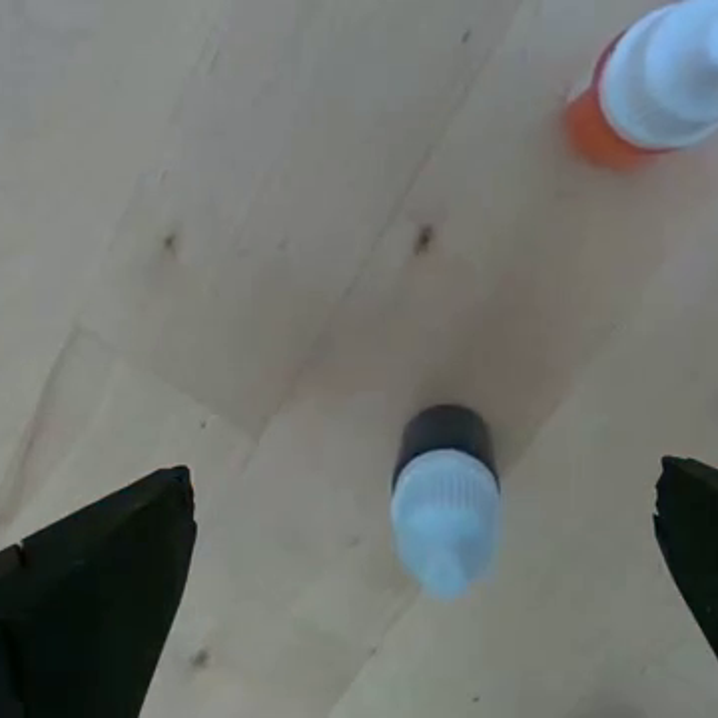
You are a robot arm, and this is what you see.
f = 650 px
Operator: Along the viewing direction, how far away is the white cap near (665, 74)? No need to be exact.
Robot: Around 0.07 m.
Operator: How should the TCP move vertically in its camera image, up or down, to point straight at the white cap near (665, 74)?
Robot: Up, in the image.
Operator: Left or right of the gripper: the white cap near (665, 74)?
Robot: Confirmed: right.
